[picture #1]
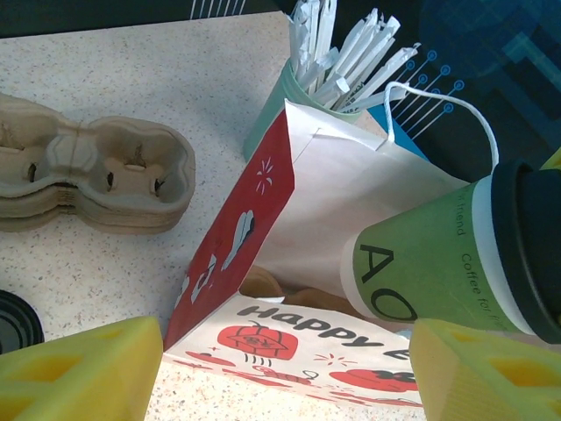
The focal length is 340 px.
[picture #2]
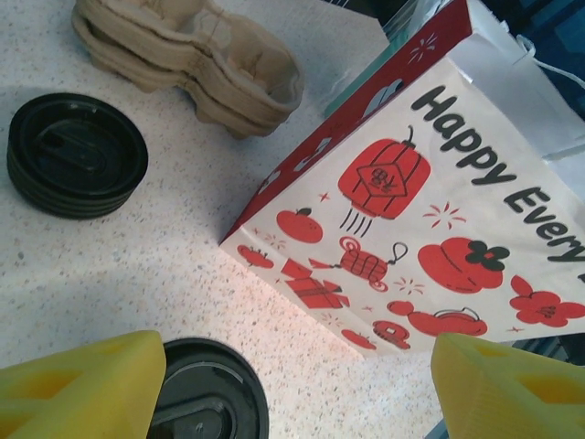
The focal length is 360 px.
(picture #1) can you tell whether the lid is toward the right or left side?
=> right
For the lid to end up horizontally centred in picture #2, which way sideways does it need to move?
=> right
